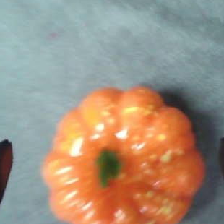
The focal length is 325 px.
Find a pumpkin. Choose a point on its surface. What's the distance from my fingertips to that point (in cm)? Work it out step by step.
Where the fingertips would meet: at (118, 149), depth ≈ 12.3 cm
Pumpkin: at (124, 164), depth ≈ 15.5 cm
Ahead = object depth − fingertip depth = 15.5 − 12.3 = 3.2 cm
Right of the fingertips ≈ 0.3 cm
Down from the fingertips ≈ 1.5 cm
Straight-line distance = √(ahead² + right² + down²) = √(3.2² + 0.3² + 1.5²) = 3.5 cm
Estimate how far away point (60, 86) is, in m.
0.228
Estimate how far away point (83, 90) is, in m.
0.223
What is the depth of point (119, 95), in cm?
17.1
